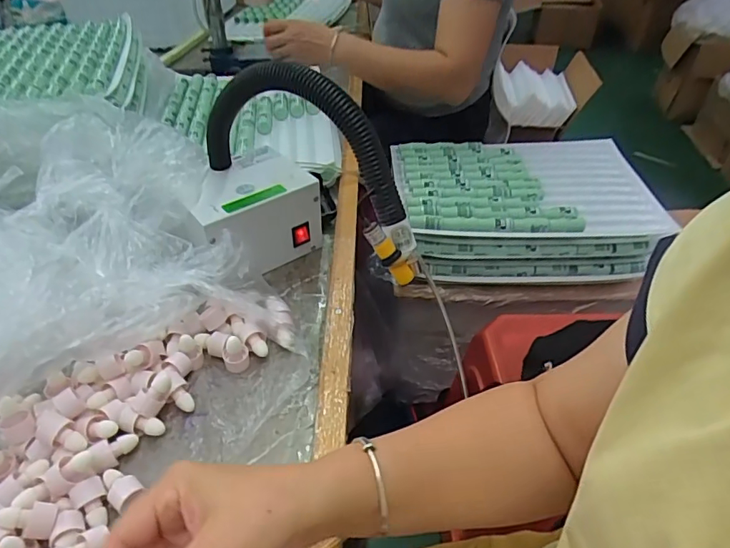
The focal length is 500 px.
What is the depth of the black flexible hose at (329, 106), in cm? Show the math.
Edges: (206, 144), (404, 209)
Actual size ~ 21.9 cm
Size in the image = sqrt((404 - 206)**2 + (209 - 144)**2) = 208 px
Depth = focal length * actual size / size in the image = 500 * 21.9 / 208 = 52.6 cm
